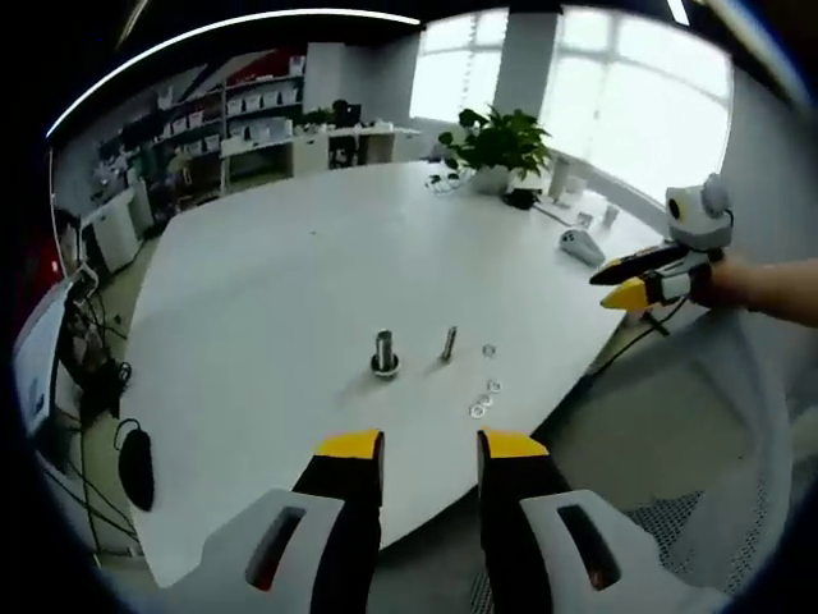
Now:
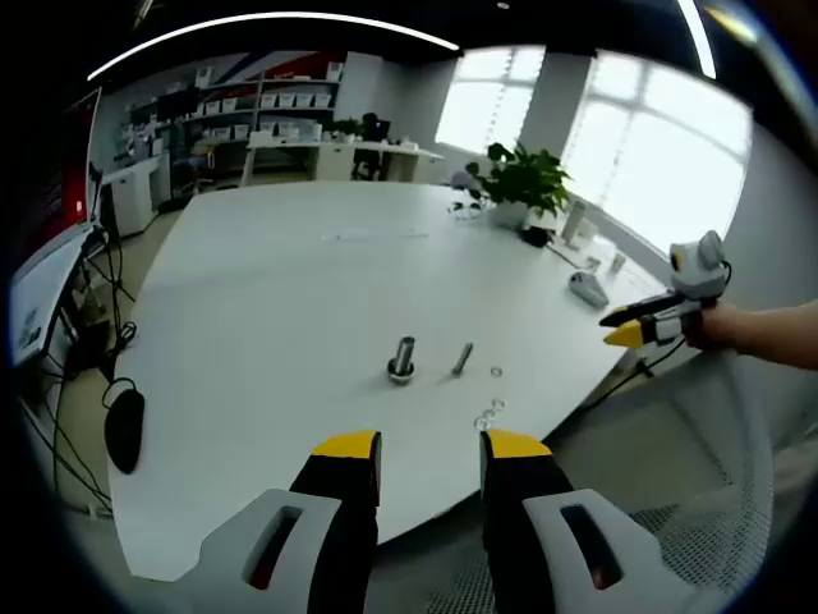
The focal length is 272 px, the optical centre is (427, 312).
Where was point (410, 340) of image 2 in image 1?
[387, 335]
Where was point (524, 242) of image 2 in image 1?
[509, 206]
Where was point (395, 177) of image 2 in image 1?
[374, 159]
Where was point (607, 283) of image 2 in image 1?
[601, 238]
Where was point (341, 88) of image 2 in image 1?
[306, 81]
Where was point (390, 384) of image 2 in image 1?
[376, 381]
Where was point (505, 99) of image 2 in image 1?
[474, 65]
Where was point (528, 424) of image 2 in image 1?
[528, 404]
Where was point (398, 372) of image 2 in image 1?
[382, 368]
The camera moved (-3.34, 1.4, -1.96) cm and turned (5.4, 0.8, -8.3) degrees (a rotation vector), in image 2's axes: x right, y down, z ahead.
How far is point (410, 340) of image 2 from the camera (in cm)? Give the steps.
In image 1: (387, 335)
Lens distortion: small
Without the rotation = (387, 335) rotated by (-5.4, -0.8, 8.3) degrees = (378, 355)
Shift in x = 378 - 410 = -32 px
Pixels from centre = 378 - 427 = -49 px
Depth = (focal length · move right - pixels from centre · move ahead) / shift = (272 · (-3.34) - (-49) · (-1.96)) / (-32) = (-908.48 - 96.04) / (-32) = -1004.52 / (-32) = 31.4 cm
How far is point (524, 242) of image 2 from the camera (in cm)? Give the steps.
In image 1: (509, 206)
Lens distortion: too large to triangulate
Depth by eye ≈ 94.9 cm
